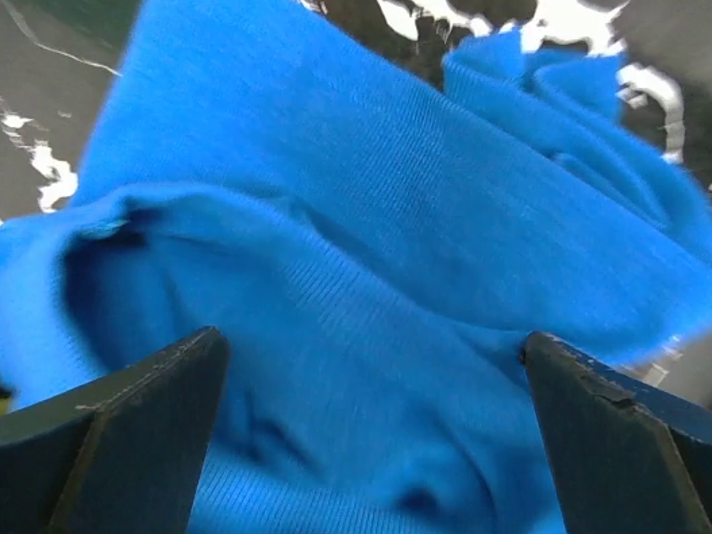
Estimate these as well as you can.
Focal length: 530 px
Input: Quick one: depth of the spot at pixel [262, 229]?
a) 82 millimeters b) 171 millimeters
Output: b
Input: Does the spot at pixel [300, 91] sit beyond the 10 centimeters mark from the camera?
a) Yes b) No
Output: a
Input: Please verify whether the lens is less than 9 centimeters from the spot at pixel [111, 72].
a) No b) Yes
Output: a
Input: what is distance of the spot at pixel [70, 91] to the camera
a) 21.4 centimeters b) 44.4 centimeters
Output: a
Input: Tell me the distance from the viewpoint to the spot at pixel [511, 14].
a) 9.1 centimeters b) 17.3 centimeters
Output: b
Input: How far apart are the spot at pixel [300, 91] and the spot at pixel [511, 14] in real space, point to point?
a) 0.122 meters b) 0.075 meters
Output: b
